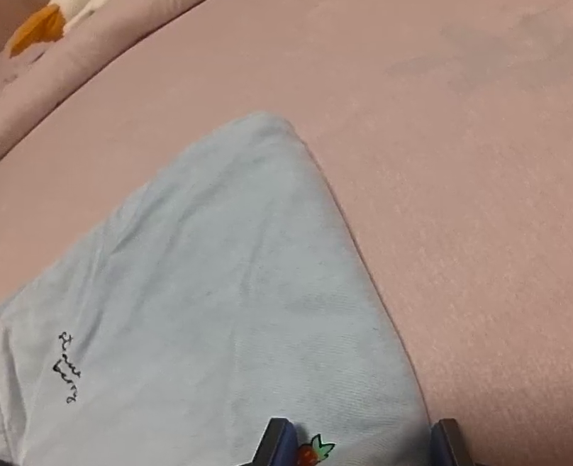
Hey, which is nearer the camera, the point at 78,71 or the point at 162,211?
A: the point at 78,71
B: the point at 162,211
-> B: the point at 162,211
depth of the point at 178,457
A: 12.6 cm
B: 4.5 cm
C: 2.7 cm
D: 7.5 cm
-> A: 12.6 cm
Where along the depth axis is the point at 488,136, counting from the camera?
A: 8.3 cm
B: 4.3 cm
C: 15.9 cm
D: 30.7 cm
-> C: 15.9 cm
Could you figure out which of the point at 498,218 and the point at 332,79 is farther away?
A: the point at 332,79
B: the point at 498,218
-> A: the point at 332,79
